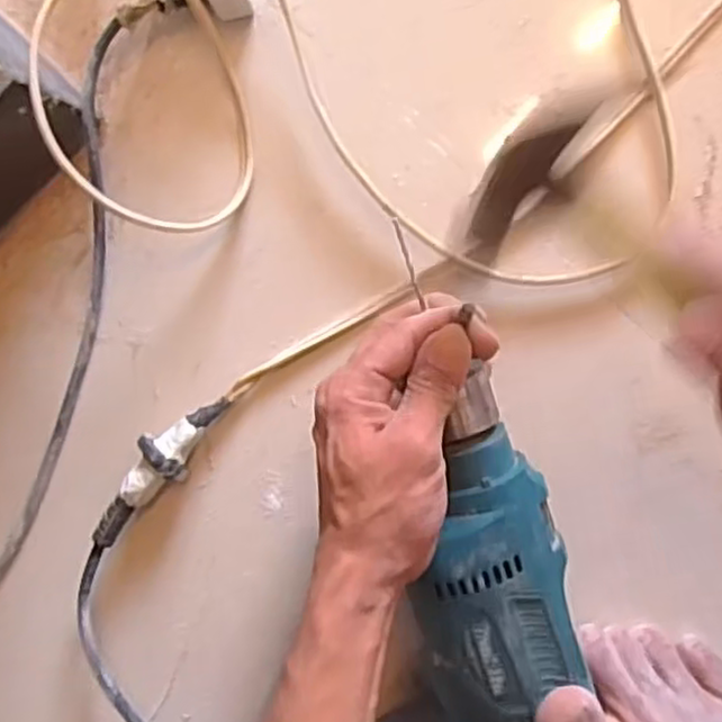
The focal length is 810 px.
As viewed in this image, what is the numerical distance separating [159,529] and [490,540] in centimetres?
20.2

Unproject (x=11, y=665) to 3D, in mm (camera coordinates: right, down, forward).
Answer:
(-216, 186, 517)

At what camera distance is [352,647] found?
1.188ft

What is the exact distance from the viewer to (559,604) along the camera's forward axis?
1.420ft

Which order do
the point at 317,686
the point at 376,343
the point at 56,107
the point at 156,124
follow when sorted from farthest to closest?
the point at 156,124 → the point at 56,107 → the point at 376,343 → the point at 317,686

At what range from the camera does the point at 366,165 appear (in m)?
0.472

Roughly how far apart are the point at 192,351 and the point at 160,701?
209 millimetres

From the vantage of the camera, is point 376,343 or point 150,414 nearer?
point 376,343

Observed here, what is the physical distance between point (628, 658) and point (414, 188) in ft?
0.947

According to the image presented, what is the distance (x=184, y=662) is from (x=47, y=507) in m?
0.126

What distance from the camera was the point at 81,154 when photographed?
463mm

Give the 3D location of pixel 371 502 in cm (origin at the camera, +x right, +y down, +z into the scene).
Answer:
(0.5, 6.2, 36.6)

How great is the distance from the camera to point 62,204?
50.0 cm

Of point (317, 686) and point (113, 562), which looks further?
point (113, 562)

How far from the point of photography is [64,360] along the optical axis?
1.628 ft

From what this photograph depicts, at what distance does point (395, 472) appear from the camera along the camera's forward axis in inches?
14.37

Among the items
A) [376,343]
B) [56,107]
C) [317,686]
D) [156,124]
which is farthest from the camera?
[156,124]

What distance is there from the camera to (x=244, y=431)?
0.498 metres

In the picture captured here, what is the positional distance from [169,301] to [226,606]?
0.616ft

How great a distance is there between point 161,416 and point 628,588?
0.977 ft

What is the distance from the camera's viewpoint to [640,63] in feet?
1.500

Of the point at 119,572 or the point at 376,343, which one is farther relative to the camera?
the point at 119,572

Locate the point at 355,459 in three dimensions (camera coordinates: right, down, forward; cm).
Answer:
(-0.3, 4.4, 37.0)
